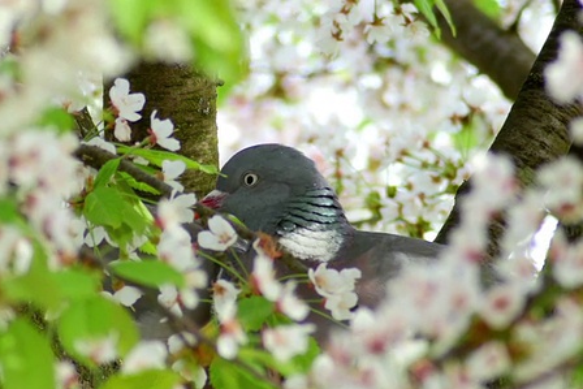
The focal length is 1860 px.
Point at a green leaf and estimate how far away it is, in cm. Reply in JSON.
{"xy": [165, 156], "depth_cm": 97.3}
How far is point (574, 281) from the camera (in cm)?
68.0
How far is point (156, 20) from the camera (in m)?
0.667
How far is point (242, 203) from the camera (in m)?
1.248
